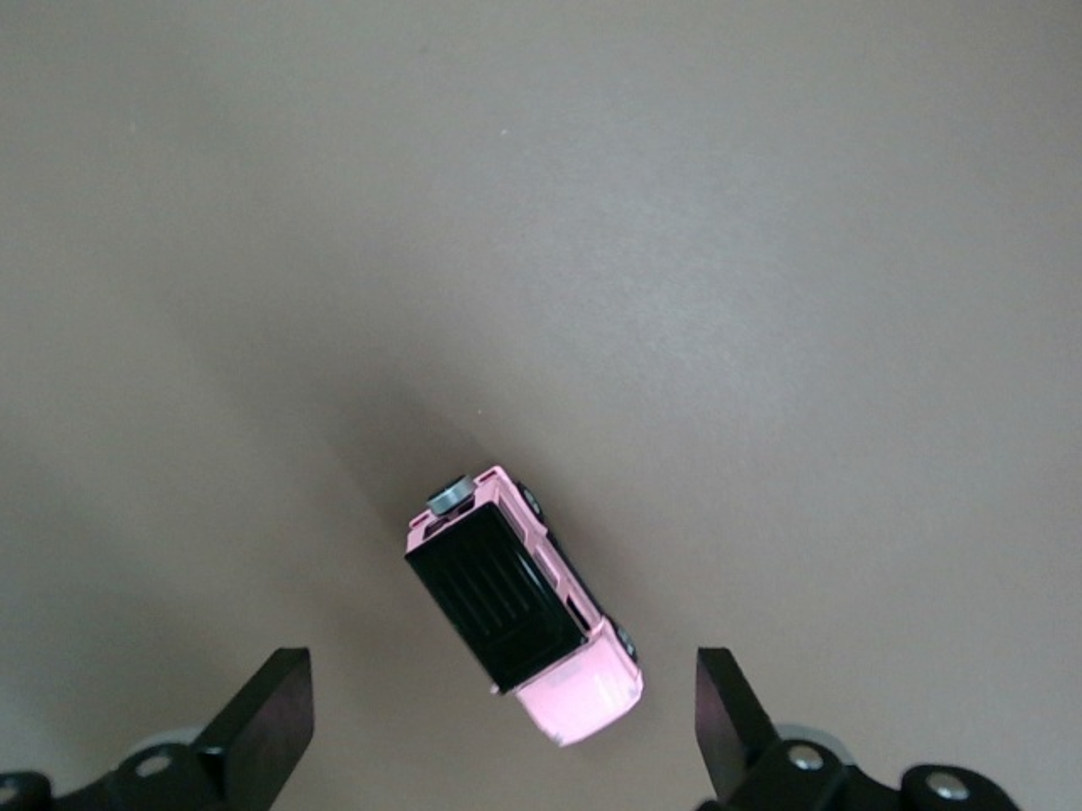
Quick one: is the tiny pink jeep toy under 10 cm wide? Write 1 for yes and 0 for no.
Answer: 1
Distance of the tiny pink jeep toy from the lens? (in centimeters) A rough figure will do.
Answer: Roughly 25 cm
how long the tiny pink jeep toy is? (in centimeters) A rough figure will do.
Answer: Roughly 13 cm
